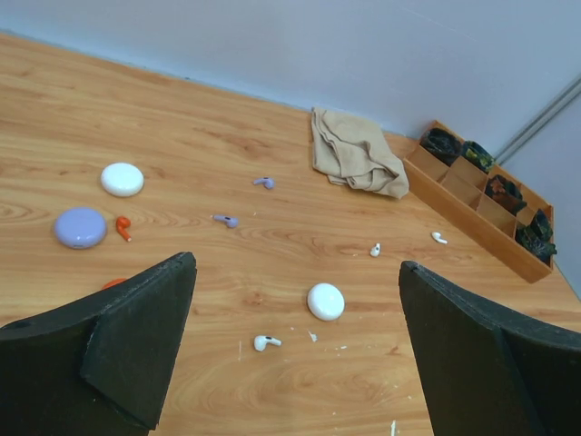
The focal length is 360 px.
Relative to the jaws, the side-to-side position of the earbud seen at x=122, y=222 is two hundred nine millimetres left.
